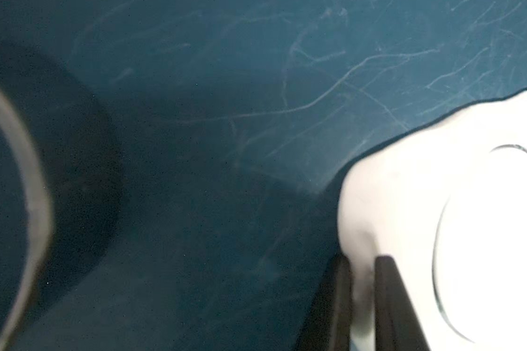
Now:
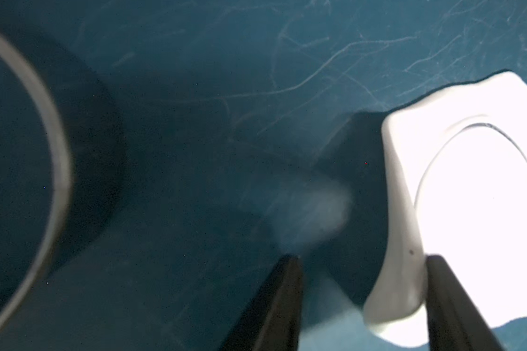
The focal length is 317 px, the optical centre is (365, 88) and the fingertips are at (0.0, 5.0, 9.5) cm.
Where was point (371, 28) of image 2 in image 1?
[391, 40]
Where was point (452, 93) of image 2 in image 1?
[477, 111]
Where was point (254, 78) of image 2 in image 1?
[263, 96]
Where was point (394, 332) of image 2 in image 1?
out of view
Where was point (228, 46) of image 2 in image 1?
[236, 60]
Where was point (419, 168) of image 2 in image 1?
[441, 195]
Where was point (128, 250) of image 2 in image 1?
[124, 285]
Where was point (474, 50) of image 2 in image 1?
[502, 64]
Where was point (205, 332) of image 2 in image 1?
out of view
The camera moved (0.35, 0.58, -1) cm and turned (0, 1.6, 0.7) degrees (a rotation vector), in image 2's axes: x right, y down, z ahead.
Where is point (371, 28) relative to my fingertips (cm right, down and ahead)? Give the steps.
Same point in image 1: (391, 40)
Lens distortion: small
With the camera's turn undone = (391, 40) rotated by (0, -1.6, -0.7) degrees = (382, 40)
Shift in y = 40 - 28 = 12 px
Pixels from centre = 40 - 88 = -48 px
Depth = (focal length × move down - pixels from centre × move ahead) / shift = (317 × 0.58 - (-48) × (-1)) / 12 = (183.86 - 48) / 12 = 135.86 / 12 = 11.3 cm
Right of the camera = (x - centre x) × depth / focal length = (371 - 365) × 11.3 / 317 = 0.2 cm
Down from the camera = (y - centre y) × depth / focal length = (28 - 88) × 11.3 / 317 = -2.1 cm
From the fingertips = (right, down, depth) - fingertips = (0.2, -2.1, 11.3) - (0.0, 5.0, 9.5) = (0.2, -7.1, 1.8) cm
Between the fingers? no
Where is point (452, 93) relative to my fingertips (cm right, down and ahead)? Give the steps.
Same point in image 1: (477, 111)
Lens distortion: small
With the camera's turn undone = (477, 111) rotated by (0, -1.6, -0.7) degrees = (467, 109)
Shift in y = 109 - 93 = 16 px
Pixels from centre = 109 - 88 = 21 px
Depth = (focal length × move down - pixels from centre × move ahead) / shift = (317 × 0.58 - 21 × (-1)) / 16 = (183.86 - (-21)) / 16 = 204.86 / 16 = 12.8 cm
Right of the camera = (x - centre x) × depth / focal length = (452 - 365) × 12.8 / 317 = 3.5 cm
Down from the camera = (y - centre y) × depth / focal length = (93 - 88) × 12.8 / 317 = 0.2 cm
From the fingertips = (right, down, depth) - fingertips = (3.5, 0.2, 12.8) - (0.0, 5.0, 9.5) = (3.5, -4.8, 3.3) cm
Between the fingers? no
